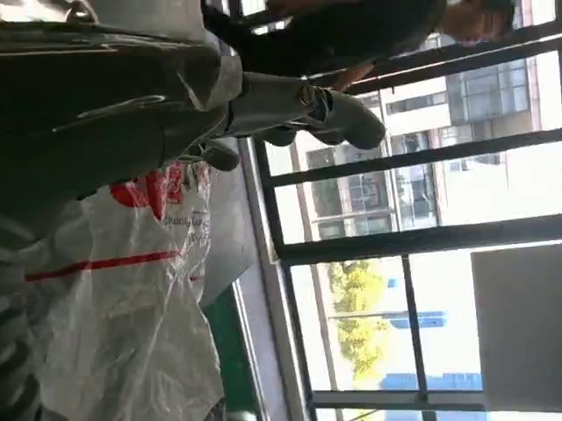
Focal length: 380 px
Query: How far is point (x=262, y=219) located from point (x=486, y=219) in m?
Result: 1.00 m
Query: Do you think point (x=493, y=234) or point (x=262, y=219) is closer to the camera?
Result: Point (x=493, y=234)
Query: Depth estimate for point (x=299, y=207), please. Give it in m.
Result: 1.84 m
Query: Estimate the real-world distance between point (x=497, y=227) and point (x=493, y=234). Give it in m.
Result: 0.03 m
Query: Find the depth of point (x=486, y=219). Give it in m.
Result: 1.61 m
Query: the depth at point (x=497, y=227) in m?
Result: 1.59 m
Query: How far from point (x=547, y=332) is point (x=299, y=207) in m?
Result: 1.20 m
